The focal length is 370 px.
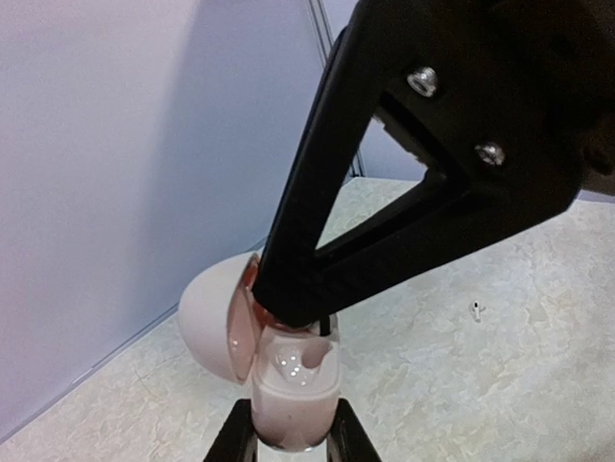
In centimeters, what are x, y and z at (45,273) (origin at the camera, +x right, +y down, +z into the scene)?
(-39.2, 6.6, 45.3)

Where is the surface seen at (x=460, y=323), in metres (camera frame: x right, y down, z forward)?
(0.192, 0.115, 0.425)

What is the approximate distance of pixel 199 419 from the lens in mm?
389

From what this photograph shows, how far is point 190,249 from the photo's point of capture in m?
0.646

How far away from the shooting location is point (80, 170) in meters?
0.476

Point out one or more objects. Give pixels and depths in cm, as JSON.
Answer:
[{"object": "pink case", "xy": [294, 409], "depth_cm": 7.0}]

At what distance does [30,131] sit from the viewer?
16.07 inches

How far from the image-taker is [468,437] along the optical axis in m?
0.293

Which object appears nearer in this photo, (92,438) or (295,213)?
(295,213)

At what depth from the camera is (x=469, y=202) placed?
7.3 cm

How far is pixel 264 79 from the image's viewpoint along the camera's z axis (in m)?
0.717

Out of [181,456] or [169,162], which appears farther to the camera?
[169,162]

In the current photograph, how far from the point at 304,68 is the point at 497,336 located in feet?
2.264

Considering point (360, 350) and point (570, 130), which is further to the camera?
point (360, 350)

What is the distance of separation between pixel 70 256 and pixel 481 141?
0.577 m

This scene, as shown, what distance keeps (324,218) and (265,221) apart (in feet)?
2.304

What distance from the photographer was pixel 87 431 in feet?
1.271

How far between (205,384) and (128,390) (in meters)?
0.126
